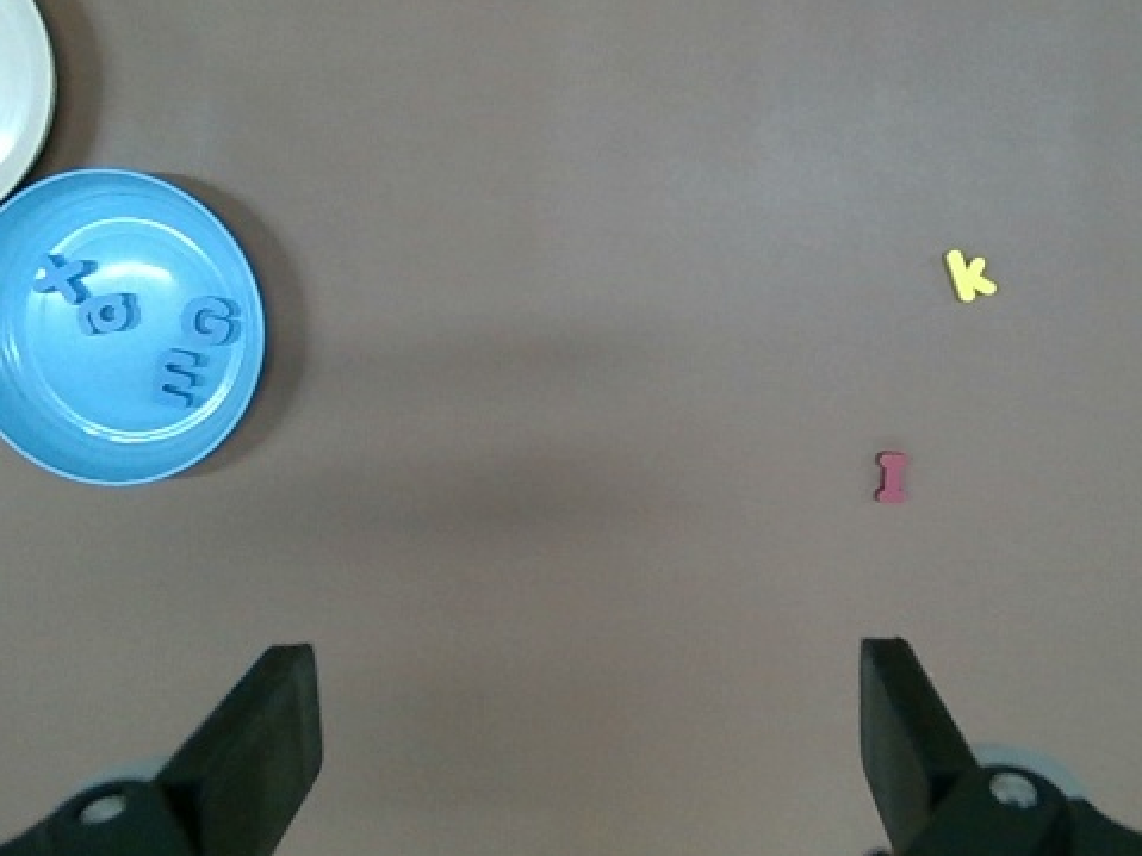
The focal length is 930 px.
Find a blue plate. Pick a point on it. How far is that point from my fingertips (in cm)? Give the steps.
Where the fingertips would meet: pixel (590, 655), depth ~ 16.4 cm
Blue plate: pixel (108, 313), depth ~ 58.7 cm
Ahead = object depth - fingertip depth = 58.7 - 16.4 = 42.3 cm
Right of the fingertips ~ -33.7 cm
Down from the fingertips ~ -6.4 cm
Total distance = sqrt(ahead**2 + right**2 + down**2) = sqrt(42.3**2 + (-33.7)**2 + (-6.4)**2) = 54.5 cm
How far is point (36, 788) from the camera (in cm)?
62.1
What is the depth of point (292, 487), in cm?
59.9
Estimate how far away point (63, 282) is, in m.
0.586
